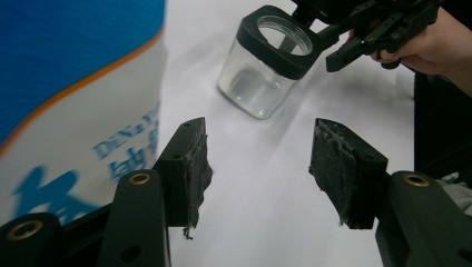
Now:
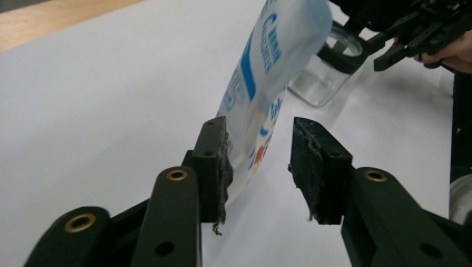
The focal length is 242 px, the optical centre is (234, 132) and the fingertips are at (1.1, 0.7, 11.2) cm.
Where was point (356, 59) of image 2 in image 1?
[306, 59]
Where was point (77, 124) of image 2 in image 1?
out of view
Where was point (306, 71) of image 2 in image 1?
[252, 71]
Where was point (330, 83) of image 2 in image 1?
[279, 86]
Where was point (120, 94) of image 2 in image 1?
out of view
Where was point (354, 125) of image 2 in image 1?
[307, 137]
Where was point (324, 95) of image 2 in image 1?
[271, 102]
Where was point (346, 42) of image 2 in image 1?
[294, 37]
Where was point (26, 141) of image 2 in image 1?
out of view
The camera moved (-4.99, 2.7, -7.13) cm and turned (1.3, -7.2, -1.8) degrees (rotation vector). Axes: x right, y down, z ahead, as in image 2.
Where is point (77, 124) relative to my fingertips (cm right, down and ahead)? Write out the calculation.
Match in image 1: out of view, so can't triangulate
Depth ≈ 22.3 cm
Right of the camera ≈ -14.7 cm
Down from the camera ≈ -0.8 cm
Offset = (right, down, depth) − fingertips = (-14.7, -0.8, 22.3) − (1.1, 0.7, 11.2) = (-15.8, -1.5, 11.1) cm
Would closing now pinch that exact spot? no
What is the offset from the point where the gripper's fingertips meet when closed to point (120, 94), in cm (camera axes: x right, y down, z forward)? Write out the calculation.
Match in image 1: out of view, so can't triangulate
Depth ≈ 25.6 cm
Right of the camera ≈ -12.2 cm
Down from the camera ≈ -4.2 cm
Offset = (right, down, depth) − fingertips = (-12.2, -4.2, 25.6) − (1.1, 0.7, 11.2) = (-13.3, -4.9, 14.4) cm
Would closing now pinch that exact spot? no
